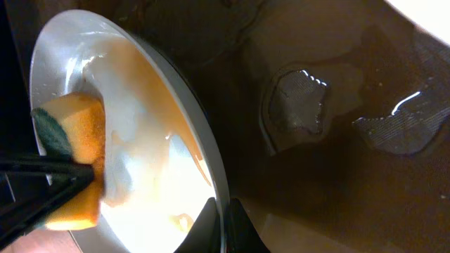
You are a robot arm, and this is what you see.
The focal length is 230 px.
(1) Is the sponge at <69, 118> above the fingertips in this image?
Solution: Yes.
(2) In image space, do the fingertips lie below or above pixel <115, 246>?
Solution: Above.
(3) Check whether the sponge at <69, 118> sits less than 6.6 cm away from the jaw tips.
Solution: No.
